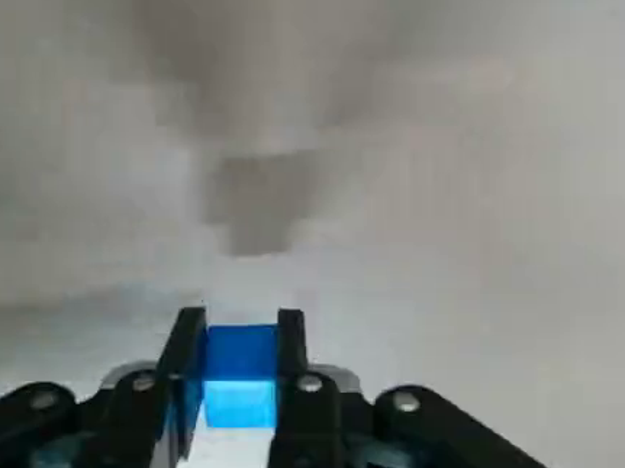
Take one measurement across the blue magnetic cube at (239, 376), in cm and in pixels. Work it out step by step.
True size ≈ 2.4 cm
Opposite edges: (239, 326), (239, 428)
Size in the image = 428 - 326 = 102 px
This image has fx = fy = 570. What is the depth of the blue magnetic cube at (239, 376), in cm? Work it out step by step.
Distance from the camera = focal length × true size / size in the image = 570 × 2.4 / 102 = 13.4 cm
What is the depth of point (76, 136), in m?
0.16
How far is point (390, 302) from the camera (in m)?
0.19
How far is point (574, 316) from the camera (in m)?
0.20
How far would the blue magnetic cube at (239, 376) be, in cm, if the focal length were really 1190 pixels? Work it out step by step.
Distance from the camera = focal length × true size / size in the image = 1190 × 2.4 / 102 = 28.0 cm
